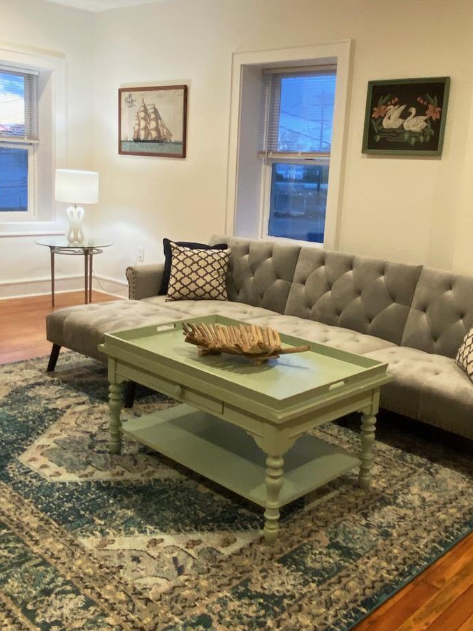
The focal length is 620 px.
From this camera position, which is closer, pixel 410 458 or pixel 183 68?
pixel 410 458

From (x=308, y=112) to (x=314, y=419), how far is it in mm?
2908

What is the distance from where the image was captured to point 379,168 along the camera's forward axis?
3.87 m

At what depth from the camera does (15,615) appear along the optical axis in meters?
1.84

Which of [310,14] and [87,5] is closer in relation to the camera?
[310,14]

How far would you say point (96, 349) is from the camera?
3403 millimetres

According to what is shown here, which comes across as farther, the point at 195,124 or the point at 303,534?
the point at 195,124

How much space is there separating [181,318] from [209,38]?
2446 millimetres

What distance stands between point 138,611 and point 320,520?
778mm

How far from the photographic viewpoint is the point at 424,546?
2223mm

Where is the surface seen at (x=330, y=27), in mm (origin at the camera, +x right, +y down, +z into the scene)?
(619, -1890, 3995)

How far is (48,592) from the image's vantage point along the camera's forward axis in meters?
1.94

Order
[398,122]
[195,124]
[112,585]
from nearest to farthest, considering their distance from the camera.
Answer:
[112,585] → [398,122] → [195,124]

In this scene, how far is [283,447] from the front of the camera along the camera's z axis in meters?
2.11

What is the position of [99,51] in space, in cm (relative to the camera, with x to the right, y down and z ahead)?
(-126, -244, 571)

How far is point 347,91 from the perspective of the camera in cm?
395

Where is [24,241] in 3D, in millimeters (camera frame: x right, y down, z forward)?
(-1893, -668, 5656)

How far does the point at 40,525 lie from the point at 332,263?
223cm

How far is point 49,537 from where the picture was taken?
86.5 inches

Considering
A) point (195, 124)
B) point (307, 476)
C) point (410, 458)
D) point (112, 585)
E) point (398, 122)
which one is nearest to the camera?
point (112, 585)

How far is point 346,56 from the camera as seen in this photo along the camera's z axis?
12.9 feet

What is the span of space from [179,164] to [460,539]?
3.80 m

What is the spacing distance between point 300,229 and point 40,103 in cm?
278
